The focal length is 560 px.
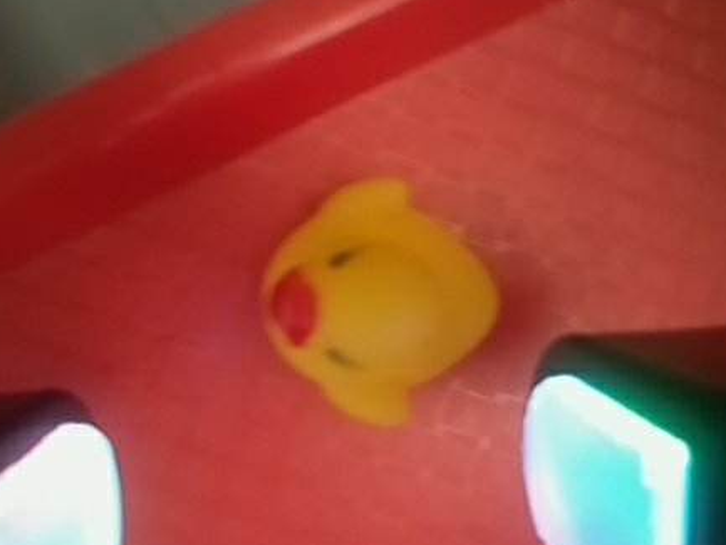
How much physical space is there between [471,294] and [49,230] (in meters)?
0.07

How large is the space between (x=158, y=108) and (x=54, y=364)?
0.05 metres

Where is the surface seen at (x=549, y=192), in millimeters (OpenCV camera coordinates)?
(32, -14, 95)

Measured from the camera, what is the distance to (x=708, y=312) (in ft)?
0.32

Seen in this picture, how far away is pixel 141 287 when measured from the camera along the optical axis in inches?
3.53

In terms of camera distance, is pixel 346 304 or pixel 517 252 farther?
pixel 517 252

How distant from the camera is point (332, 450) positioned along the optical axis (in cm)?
9.4

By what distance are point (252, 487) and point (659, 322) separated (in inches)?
2.96

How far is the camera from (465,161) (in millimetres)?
93

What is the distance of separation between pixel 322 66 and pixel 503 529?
8.3cm

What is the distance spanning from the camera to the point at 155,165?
0.08 metres

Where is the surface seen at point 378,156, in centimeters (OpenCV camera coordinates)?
(0.3, -1.9, 9.2)

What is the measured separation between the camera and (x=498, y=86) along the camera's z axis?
0.09 metres

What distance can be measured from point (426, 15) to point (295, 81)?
0.02 meters

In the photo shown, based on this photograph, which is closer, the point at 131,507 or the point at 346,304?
the point at 346,304

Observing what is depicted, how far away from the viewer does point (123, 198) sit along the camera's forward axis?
0.09 m

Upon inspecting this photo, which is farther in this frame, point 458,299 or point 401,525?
point 401,525

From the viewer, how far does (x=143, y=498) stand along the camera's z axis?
92 mm

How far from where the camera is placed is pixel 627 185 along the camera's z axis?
0.315 ft

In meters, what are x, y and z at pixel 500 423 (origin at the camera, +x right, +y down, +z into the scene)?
(0.023, 0.026, 0.097)

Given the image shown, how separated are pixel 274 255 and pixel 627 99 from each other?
0.07 m
